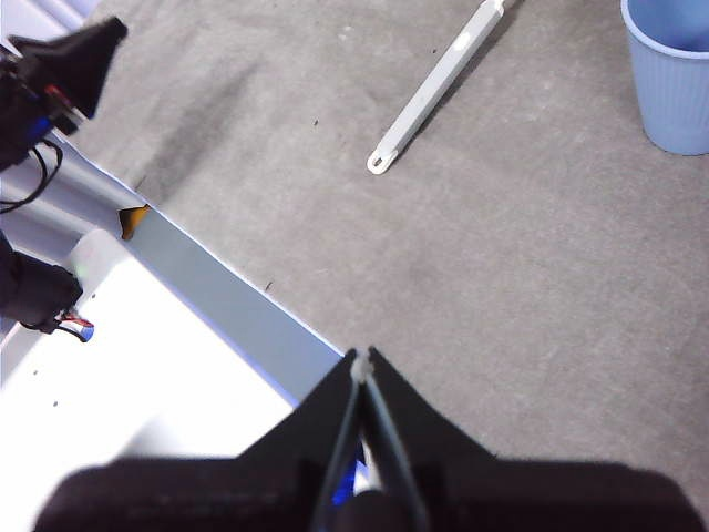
<question>Give the 3D distance separating the spot at x=124, y=357 and the spot at x=550, y=201. (in cm)</question>
<answer>37.8</answer>
<question>What is the Euclidean distance between the spot at x=646, y=458 and the spot at x=20, y=406? (in cm)</question>
<answer>52.8</answer>
<question>Which of these two is further from the camera: the spot at x=646, y=458, the spot at x=147, y=104?</question>
<answer>spot at x=147, y=104</answer>
<question>Work out how much farther the spot at x=120, y=140 lies from the camera than the spot at x=533, y=98 does. (in cm)</question>
<answer>19.4</answer>
<question>What's the depth to the spot at x=124, y=357? (in cm)</question>
<answer>44.8</answer>
<question>Work out which of the spot at x=20, y=406 and the spot at x=550, y=201 is closer to the camera.</question>
<answer>spot at x=550, y=201</answer>
